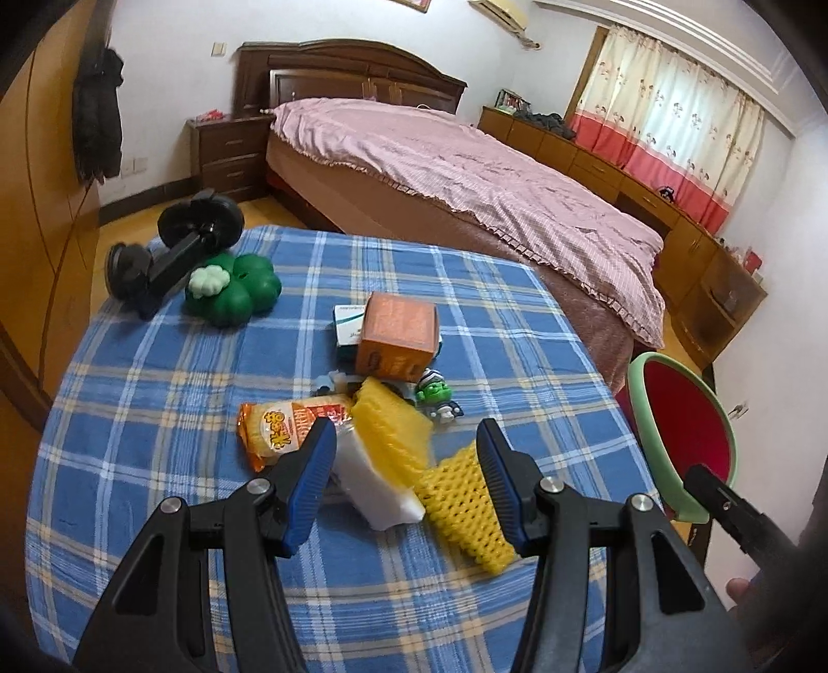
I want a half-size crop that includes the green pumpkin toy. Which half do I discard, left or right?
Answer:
right
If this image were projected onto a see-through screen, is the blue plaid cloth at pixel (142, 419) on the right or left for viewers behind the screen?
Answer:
right
